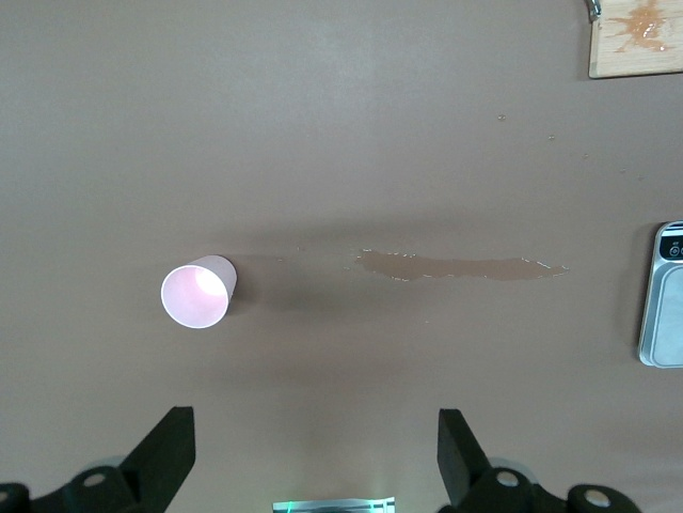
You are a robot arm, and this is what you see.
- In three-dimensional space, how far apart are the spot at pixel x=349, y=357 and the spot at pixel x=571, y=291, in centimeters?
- roughly 31.7 centimeters
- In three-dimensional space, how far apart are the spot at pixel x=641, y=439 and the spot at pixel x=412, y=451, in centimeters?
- roughly 35.1 centimeters
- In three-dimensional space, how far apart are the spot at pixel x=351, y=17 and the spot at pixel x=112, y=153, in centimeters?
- roughly 32.8 centimeters
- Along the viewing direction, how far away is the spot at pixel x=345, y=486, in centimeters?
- roughly 64.7 centimeters
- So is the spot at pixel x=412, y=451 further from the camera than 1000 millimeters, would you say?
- no
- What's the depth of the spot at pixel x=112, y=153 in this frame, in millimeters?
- roughly 504 millimeters
